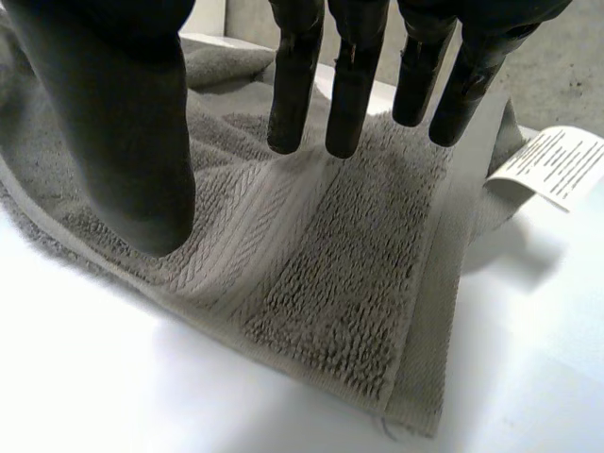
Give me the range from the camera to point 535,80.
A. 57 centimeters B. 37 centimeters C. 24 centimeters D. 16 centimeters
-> A.
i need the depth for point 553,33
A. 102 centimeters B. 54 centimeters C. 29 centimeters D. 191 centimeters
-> B.
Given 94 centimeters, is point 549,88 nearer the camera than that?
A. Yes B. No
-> A.
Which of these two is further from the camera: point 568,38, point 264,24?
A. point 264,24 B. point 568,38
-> A.
